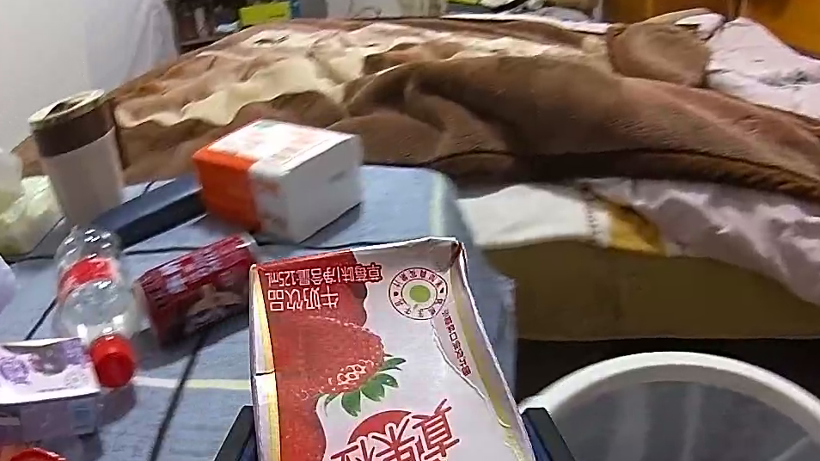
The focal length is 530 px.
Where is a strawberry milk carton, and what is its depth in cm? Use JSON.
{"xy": [391, 407], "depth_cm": 10.0}
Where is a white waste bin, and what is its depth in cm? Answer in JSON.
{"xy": [700, 397], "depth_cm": 28.3}
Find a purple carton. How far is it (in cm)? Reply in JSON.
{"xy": [39, 390], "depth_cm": 24.4}
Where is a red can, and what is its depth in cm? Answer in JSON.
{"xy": [195, 290], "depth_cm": 32.8}
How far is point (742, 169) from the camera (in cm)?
56.4
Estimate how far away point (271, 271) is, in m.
0.12
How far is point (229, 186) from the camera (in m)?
0.44
